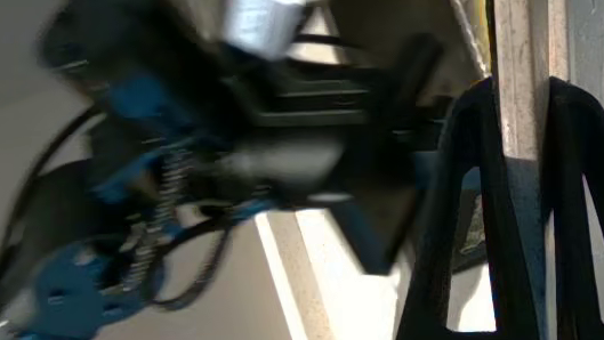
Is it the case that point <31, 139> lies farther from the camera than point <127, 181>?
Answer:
Yes.
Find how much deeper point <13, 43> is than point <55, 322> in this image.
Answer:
19.0 inches.
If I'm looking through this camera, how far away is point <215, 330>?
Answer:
34.6 inches.
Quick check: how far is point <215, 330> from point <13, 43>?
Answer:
15.1 inches.
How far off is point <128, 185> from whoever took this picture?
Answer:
14.2 inches.
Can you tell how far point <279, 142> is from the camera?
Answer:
13.6 inches.
